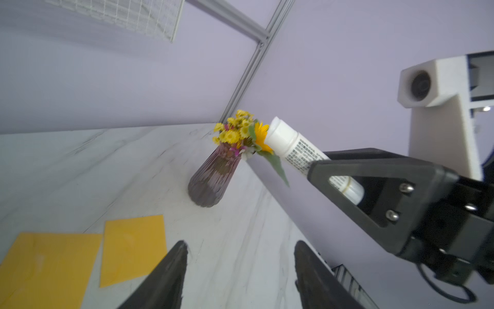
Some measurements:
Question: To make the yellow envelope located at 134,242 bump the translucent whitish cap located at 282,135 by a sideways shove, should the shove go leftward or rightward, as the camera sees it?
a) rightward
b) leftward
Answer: a

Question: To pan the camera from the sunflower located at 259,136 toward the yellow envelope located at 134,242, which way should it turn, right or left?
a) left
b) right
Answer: a

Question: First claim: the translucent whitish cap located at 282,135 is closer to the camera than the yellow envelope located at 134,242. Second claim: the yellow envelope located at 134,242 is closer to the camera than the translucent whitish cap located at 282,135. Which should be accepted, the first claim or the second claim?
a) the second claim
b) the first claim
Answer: b

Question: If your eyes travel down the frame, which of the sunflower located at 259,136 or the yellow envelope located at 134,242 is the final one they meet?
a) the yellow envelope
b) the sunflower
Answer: a

